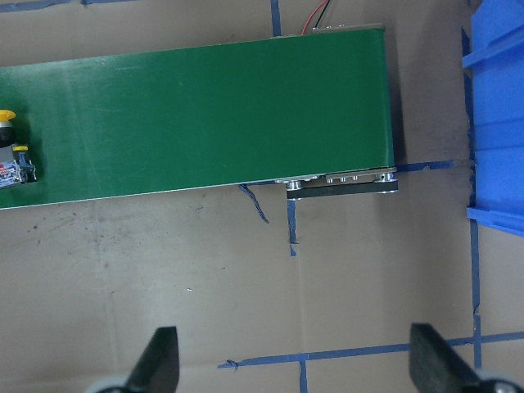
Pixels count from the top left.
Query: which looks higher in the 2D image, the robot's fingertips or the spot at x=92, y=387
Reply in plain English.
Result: In the 2D image, the robot's fingertips appear higher than the spot at x=92, y=387.
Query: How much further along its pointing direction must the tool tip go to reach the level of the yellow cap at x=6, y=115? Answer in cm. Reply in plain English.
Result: In the pointing direction, the distance still to close between the jaws and the yellow cap at x=6, y=115 is 25.5 centimeters.
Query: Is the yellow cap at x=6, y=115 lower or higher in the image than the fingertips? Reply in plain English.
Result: In the image, the yellow cap at x=6, y=115 appears higher than the fingertips.
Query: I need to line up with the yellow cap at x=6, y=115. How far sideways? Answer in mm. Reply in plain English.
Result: The sideways correction needed to align the end effector with the yellow cap at x=6, y=115 is 286 millimeters left.
